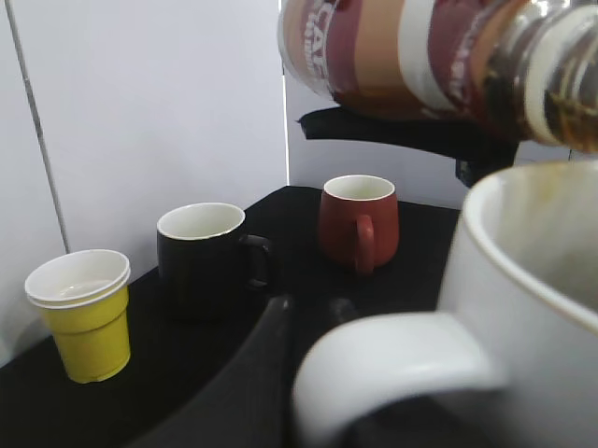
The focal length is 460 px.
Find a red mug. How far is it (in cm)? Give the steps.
Pixel: (360, 219)
Opposite edges: (319, 224), (398, 224)
Apparent size = 398 - 319 = 79 px
Physical size ≈ 8.5 cm
Distance from the camera = focal length × physical size / apparent size = 460 × 8.5 / 79 = 49.5 cm
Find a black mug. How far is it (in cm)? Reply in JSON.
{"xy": [201, 257], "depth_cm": 39.4}
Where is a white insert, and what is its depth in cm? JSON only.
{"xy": [78, 274], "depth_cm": 37.0}
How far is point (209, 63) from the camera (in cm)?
54.8
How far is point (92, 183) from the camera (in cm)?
42.7
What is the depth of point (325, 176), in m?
0.721
